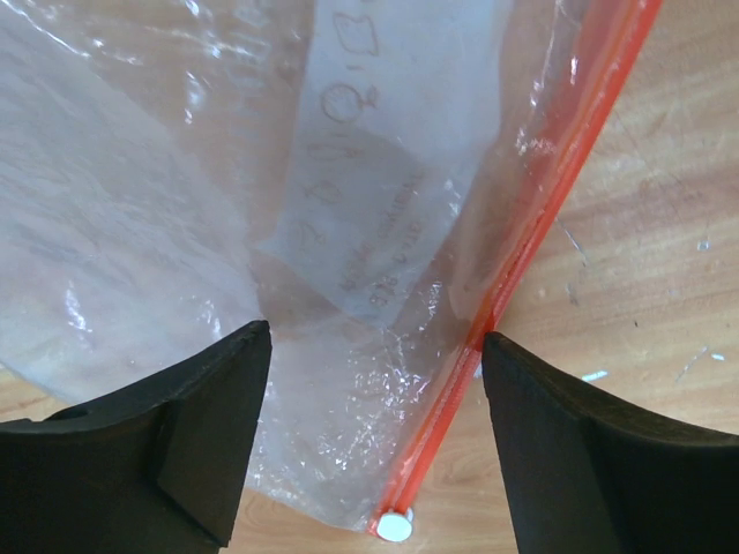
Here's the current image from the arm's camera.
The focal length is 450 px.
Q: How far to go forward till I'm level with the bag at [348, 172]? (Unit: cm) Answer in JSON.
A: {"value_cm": 3.6}
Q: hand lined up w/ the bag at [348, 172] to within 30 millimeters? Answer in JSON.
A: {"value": false}
